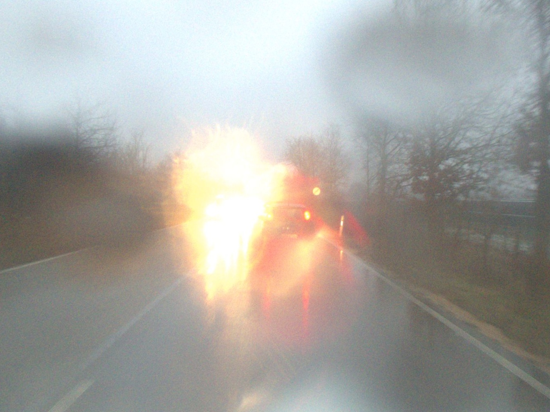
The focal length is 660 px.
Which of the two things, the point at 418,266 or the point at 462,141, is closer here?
the point at 418,266

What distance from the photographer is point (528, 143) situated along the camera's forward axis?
14.1 m

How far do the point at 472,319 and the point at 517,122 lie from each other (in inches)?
400

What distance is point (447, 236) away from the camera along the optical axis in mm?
27056

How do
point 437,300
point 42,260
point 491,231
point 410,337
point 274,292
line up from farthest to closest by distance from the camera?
point 491,231 > point 274,292 > point 42,260 > point 437,300 > point 410,337

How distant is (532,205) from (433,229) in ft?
45.1

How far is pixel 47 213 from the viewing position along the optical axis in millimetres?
28106

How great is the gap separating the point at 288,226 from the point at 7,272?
8183mm

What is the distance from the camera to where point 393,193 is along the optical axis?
3741 cm

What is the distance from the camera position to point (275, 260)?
19171mm

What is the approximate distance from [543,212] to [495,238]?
7874 millimetres

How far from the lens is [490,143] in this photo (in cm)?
2621

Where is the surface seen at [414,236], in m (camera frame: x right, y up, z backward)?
(6.87, -1.44, -32.41)

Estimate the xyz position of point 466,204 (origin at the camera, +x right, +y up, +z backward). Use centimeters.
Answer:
(780, 6, -2667)

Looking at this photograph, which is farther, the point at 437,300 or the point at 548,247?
the point at 548,247

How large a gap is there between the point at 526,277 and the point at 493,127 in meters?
13.0

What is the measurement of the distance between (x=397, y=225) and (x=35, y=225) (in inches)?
743

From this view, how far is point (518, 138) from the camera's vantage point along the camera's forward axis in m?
14.2

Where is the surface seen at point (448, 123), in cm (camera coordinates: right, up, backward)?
(709, 320, -2672)

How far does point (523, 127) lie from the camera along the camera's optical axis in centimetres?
1560

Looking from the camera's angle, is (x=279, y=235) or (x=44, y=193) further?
(x=44, y=193)

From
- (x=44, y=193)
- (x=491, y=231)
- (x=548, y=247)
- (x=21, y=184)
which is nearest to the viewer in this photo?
(x=548, y=247)

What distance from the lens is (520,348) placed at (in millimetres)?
7275
